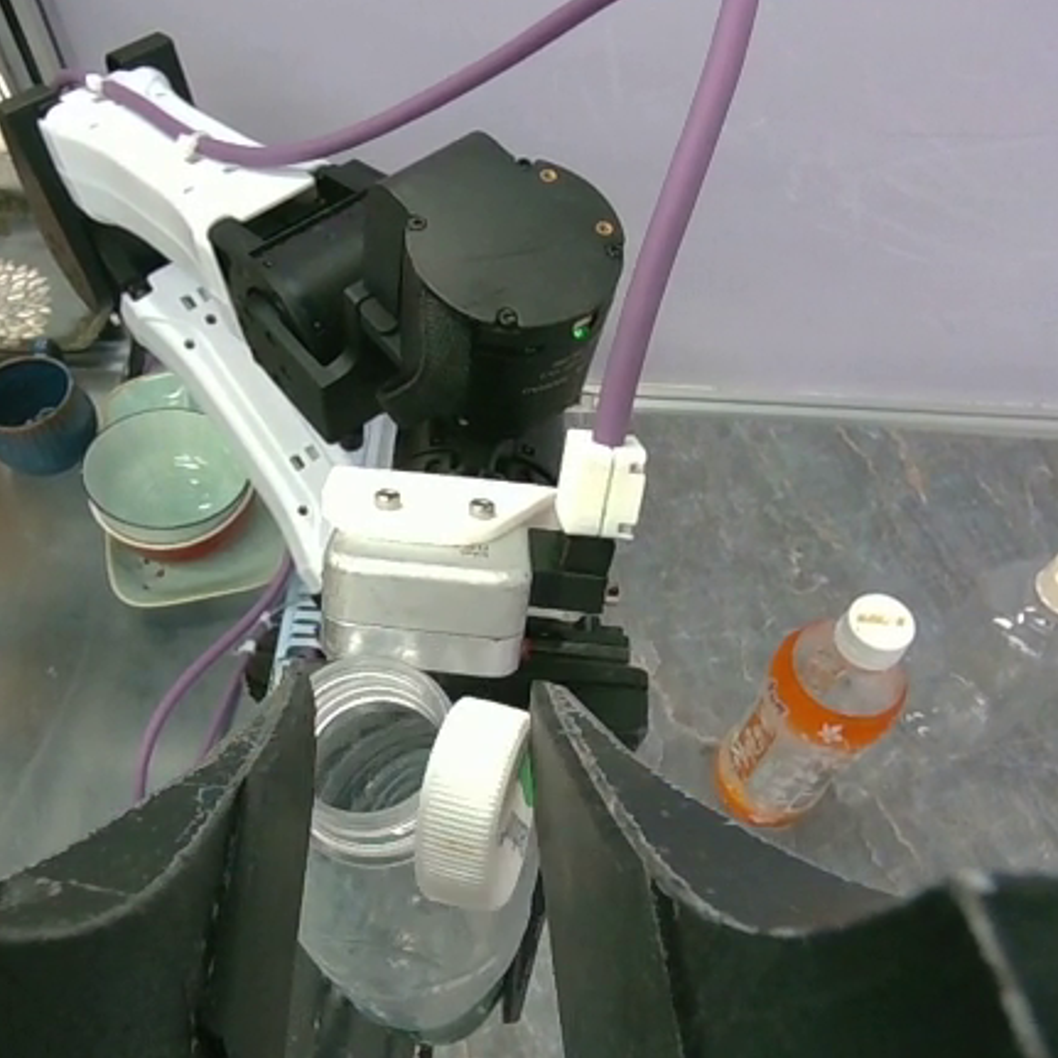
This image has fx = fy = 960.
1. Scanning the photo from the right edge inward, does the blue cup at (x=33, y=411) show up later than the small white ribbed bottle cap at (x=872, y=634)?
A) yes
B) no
A
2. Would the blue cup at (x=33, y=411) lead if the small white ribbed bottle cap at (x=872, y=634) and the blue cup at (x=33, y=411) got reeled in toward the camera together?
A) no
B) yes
A
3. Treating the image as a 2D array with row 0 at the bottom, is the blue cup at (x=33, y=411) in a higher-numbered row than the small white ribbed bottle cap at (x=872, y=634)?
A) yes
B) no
A
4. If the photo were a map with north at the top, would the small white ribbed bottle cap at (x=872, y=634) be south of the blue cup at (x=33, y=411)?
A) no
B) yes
B
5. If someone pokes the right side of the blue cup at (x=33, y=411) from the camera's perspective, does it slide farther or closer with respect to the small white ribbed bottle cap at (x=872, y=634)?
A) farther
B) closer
A
